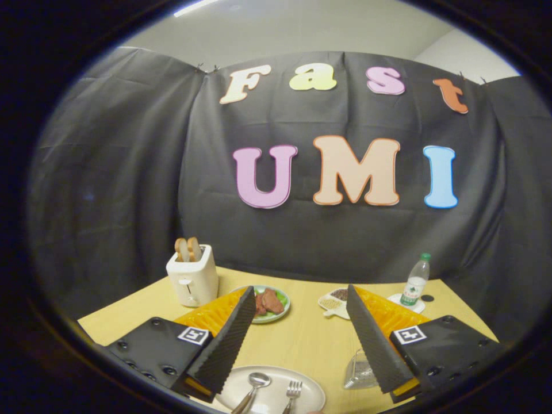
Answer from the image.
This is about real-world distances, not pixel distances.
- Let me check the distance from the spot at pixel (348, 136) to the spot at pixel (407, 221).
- Roughly 46.9 centimeters.
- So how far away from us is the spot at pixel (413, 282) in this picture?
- Roughly 38.6 centimeters.
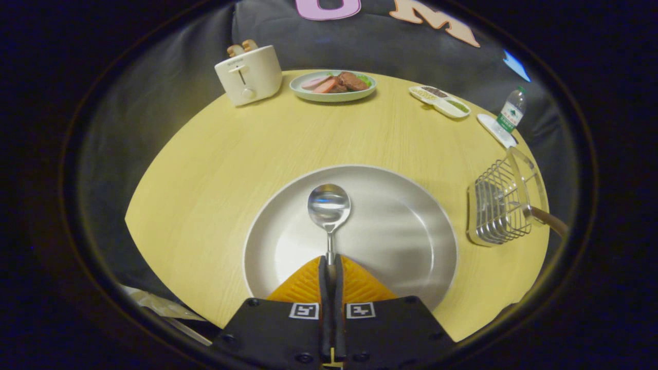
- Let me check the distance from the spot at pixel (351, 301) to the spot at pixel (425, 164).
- Roughly 23.1 centimeters.
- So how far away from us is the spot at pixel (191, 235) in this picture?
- Roughly 18.3 centimeters.
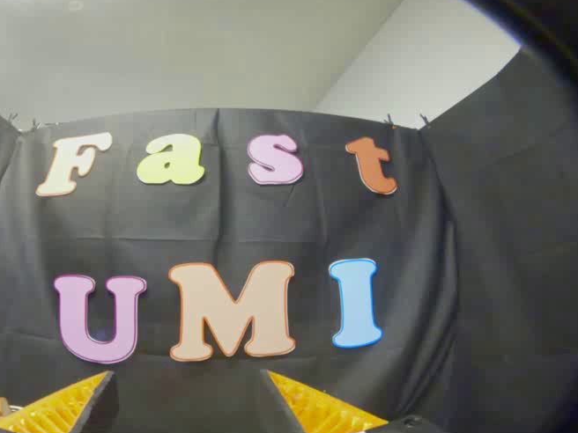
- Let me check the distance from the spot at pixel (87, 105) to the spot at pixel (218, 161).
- Roughly 216.4 centimeters.
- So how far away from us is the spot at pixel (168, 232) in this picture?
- Roughly 80.6 centimeters.
